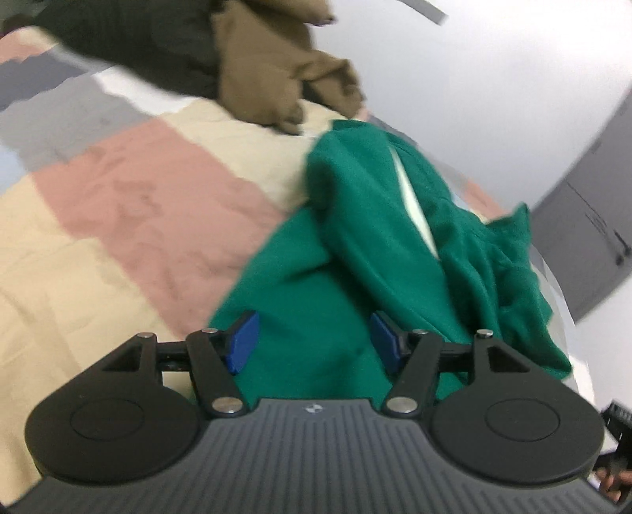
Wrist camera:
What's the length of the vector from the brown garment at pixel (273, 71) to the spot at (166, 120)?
7.2 inches

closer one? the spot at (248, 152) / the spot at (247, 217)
the spot at (247, 217)

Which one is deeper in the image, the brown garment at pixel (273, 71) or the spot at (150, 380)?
the brown garment at pixel (273, 71)

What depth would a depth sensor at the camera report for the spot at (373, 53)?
55.7 inches

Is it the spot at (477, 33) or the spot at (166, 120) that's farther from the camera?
the spot at (477, 33)

